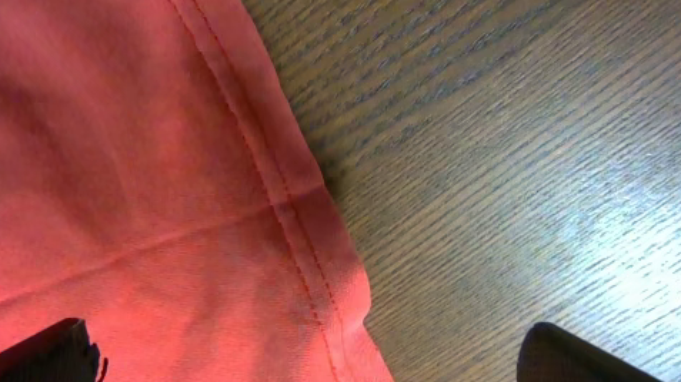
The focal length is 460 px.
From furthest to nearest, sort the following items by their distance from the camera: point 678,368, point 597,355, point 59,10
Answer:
point 678,368
point 59,10
point 597,355

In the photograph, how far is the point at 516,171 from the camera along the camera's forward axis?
0.146 metres

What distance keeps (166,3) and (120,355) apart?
0.122m

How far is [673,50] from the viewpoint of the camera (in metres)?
0.137

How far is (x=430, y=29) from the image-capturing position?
0.134 m

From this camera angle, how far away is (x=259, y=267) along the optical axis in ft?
0.503

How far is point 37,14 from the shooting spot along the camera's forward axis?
0.130 m

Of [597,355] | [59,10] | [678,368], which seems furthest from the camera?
[678,368]

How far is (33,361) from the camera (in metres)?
0.072

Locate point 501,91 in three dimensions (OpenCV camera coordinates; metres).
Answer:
(0.047, -0.029, 0.139)

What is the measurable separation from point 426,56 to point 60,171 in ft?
0.398

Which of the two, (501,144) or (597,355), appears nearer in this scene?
(597,355)

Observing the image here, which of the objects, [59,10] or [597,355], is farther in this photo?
[59,10]

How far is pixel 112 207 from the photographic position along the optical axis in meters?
0.148

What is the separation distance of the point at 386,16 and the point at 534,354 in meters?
0.094

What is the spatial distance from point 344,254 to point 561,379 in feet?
0.256

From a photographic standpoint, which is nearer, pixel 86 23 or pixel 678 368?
pixel 86 23

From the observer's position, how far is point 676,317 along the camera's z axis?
16.0 centimetres

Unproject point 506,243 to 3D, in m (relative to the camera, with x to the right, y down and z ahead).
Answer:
(0.052, 0.016, 0.152)

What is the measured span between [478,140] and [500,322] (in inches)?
2.46

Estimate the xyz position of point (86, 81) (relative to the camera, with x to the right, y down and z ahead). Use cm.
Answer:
(-7.9, -3.4, 13.6)

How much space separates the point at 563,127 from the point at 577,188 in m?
0.020

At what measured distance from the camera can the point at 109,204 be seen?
0.147m
